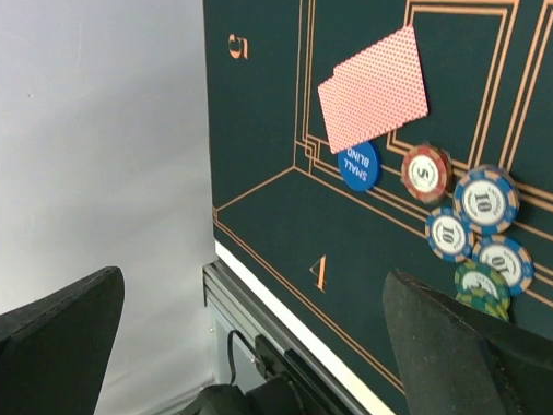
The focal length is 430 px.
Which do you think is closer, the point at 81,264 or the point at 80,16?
the point at 80,16

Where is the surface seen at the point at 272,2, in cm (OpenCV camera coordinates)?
(-0.4, -20.2, 42.9)

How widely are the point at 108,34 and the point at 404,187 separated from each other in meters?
0.426

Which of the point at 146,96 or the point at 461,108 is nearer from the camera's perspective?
the point at 461,108

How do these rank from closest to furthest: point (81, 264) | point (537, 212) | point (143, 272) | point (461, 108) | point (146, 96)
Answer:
point (537, 212) < point (461, 108) < point (146, 96) < point (81, 264) < point (143, 272)

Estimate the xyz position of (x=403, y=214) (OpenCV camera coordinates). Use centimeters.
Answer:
(10.1, 0.6, 34.4)

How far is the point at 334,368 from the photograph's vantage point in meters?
0.482

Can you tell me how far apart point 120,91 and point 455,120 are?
0.447 meters

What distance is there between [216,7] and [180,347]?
1.959 feet

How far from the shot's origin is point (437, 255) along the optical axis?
0.320 m

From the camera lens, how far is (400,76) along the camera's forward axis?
31.7 cm

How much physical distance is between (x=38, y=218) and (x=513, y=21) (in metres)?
0.582

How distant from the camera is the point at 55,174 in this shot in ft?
1.869

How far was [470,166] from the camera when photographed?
0.940ft

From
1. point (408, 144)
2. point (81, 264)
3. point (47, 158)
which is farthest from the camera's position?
point (81, 264)

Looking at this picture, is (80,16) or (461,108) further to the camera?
(80,16)

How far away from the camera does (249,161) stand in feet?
1.776

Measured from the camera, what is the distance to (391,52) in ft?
1.048

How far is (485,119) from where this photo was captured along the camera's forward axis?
0.887 feet

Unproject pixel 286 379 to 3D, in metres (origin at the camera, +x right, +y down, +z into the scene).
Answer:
(0.013, 0.226, 0.557)

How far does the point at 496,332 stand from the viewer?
90mm

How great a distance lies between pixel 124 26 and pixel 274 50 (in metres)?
0.232

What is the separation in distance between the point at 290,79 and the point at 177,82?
0.791ft
